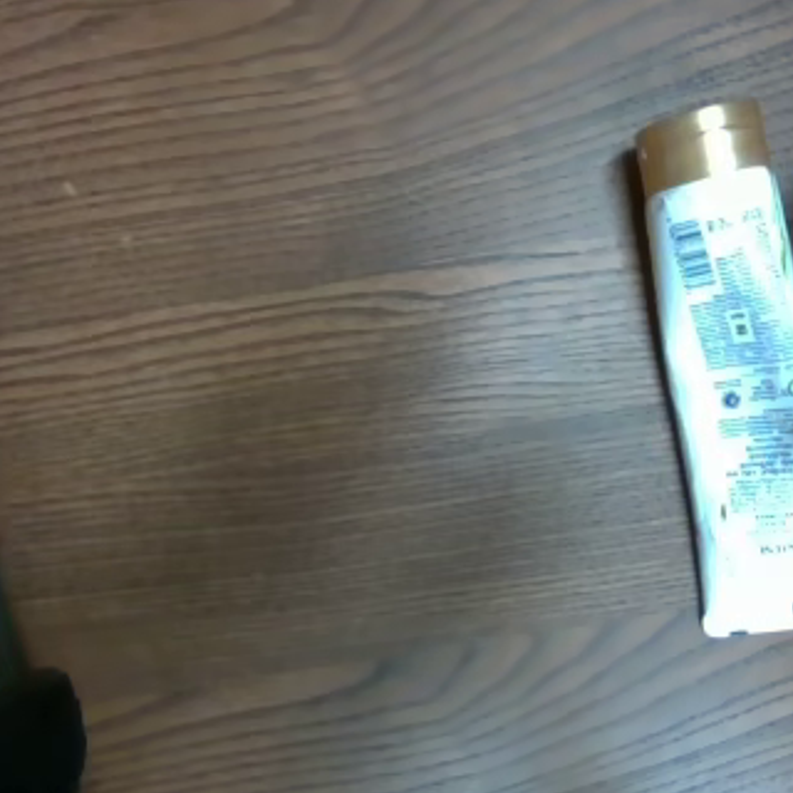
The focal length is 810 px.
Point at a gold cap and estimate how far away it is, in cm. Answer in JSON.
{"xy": [705, 142], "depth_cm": 29.3}
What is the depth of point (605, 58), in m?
0.332
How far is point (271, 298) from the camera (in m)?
0.336
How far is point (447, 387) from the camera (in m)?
0.341
